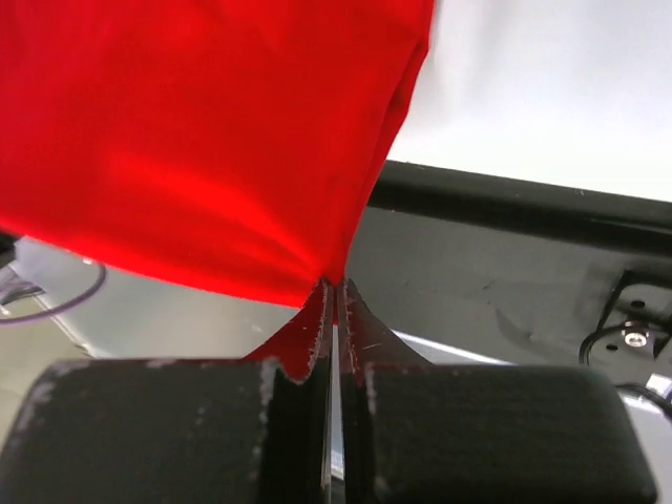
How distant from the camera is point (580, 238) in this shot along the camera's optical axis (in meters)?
0.216

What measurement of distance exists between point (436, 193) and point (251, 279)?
118 millimetres

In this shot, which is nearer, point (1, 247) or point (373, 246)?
point (373, 246)

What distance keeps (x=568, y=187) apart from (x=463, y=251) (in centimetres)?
7.2

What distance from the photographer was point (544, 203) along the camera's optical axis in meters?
0.212

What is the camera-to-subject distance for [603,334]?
0.794 feet

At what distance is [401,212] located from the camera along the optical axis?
255 millimetres

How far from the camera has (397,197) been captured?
25.2 cm

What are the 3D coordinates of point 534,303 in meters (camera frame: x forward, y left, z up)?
(0.258, -0.123, -0.031)

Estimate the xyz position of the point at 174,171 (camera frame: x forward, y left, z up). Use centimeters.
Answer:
(20.0, 8.1, 4.1)

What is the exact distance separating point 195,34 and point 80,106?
72 millimetres

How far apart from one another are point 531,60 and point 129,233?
201 mm

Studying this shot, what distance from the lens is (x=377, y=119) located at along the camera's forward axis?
183 mm

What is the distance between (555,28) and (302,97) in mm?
109

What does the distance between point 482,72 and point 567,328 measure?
169 millimetres

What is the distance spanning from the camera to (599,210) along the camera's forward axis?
0.203 metres

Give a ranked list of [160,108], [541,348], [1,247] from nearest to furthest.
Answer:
[160,108] < [541,348] < [1,247]

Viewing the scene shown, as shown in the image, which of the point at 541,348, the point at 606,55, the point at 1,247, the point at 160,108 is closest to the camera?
the point at 606,55

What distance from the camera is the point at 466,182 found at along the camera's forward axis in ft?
0.737

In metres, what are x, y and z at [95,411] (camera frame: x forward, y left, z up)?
(0.033, 0.020, -0.013)

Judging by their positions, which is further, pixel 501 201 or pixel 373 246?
pixel 373 246

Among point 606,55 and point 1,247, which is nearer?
point 606,55

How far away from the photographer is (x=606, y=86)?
0.167m
